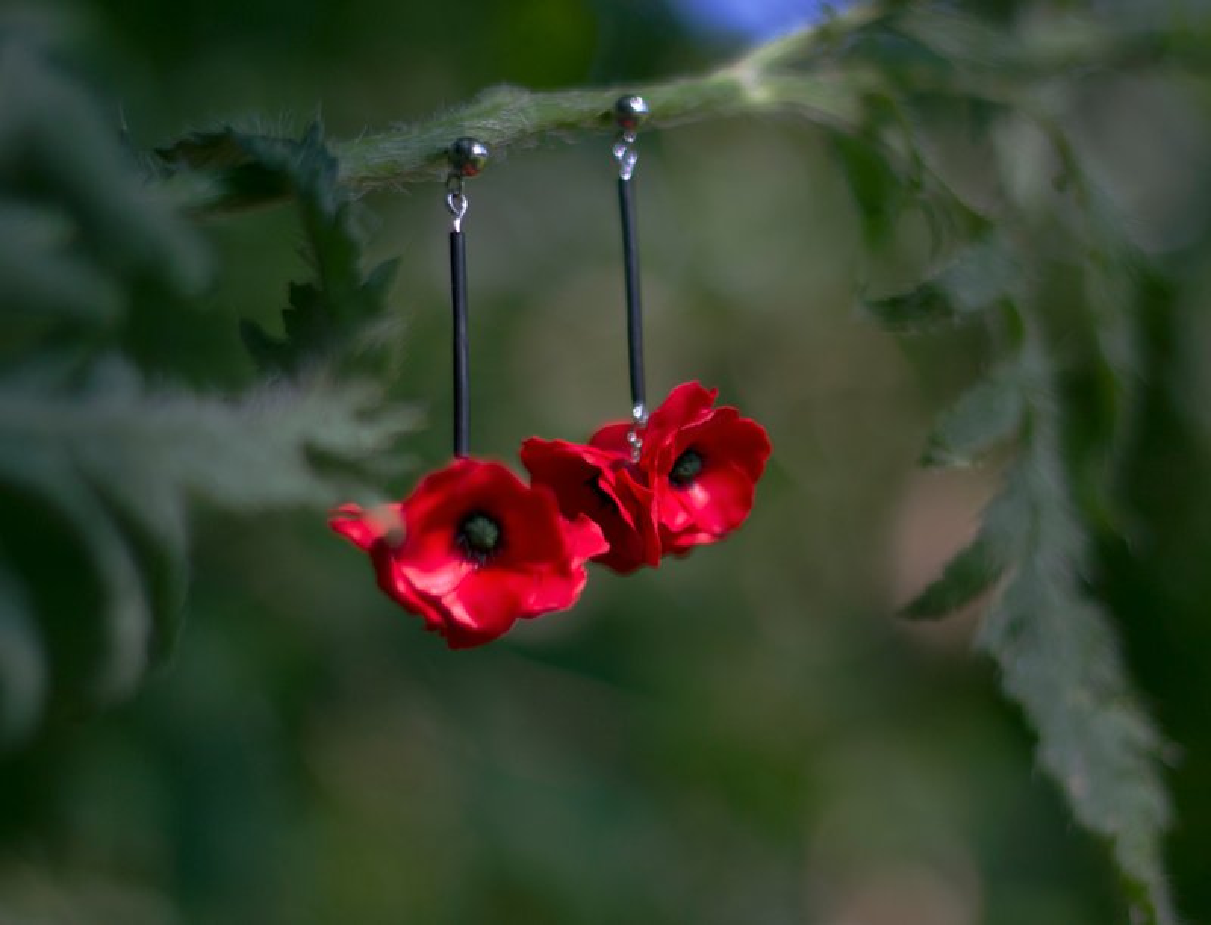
A grasp on the red poppy flower earring at column 474, row 506 requires a jaw opening of about 27 millimetres.
For the serrated green leaf at column 326, row 252, the width is 15 millimetres.
Tip to tip, the red poppy flower earring at column 474, row 506 measures about 53 millimetres.
Of the serrated green leaf at column 326, row 252 and the red petal at column 706, row 507, the lower depth value goes to the serrated green leaf.
End to end, the black metal bar at column 633, row 292 spans about 28 millimetres.
The red poppy flower earring at column 474, row 506 lies at roughly 222 millimetres from the camera.
